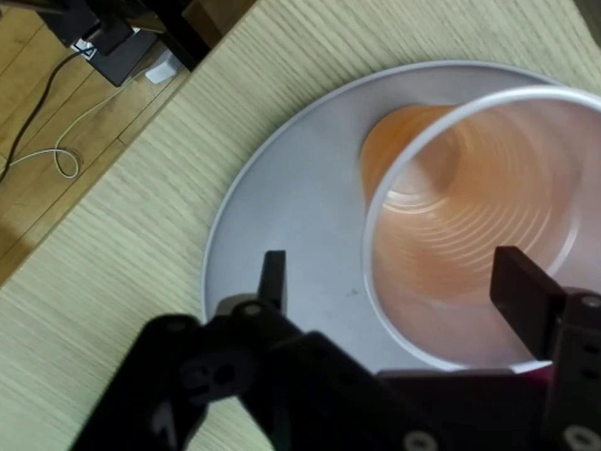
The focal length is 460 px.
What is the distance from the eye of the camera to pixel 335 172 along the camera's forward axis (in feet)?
0.808

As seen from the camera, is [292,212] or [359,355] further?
[359,355]

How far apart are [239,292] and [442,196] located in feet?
0.418

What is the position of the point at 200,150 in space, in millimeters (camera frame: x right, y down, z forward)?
(-54, -40, 245)

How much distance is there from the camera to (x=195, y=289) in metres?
0.274

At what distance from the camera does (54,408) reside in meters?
0.302

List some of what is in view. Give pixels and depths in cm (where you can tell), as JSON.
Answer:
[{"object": "upright orange cup", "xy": [452, 263]}, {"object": "grey plate", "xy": [302, 282], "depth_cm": 27.0}]

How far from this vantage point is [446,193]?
9.89 inches

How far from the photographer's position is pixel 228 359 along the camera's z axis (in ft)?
0.352

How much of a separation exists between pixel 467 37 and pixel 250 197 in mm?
139

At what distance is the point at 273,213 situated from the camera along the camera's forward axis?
252 mm

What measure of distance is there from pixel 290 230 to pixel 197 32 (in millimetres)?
746

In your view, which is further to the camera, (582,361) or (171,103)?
(171,103)

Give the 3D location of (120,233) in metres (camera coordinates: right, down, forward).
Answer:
(-0.102, 0.004, 0.260)

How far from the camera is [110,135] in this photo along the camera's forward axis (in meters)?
0.949

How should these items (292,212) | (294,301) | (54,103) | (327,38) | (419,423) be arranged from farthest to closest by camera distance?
(54,103) → (294,301) → (292,212) → (327,38) → (419,423)

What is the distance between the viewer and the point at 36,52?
88.7 cm

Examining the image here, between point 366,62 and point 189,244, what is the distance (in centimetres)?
13.9
